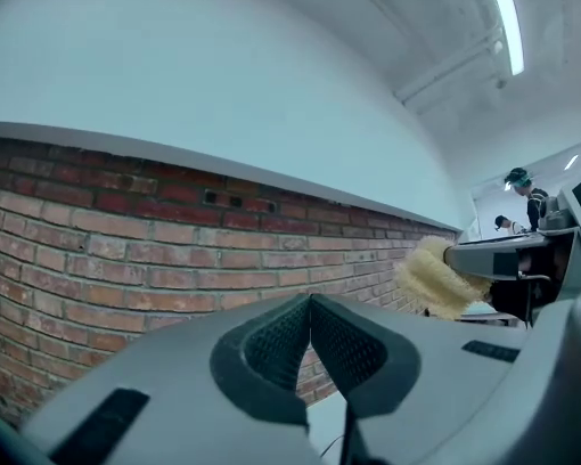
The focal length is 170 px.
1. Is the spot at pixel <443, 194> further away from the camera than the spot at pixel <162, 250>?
yes
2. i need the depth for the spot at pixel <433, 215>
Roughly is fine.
1068 millimeters
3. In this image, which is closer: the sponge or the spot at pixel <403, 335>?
the spot at pixel <403, 335>
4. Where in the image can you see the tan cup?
The camera can't see the tan cup from here.
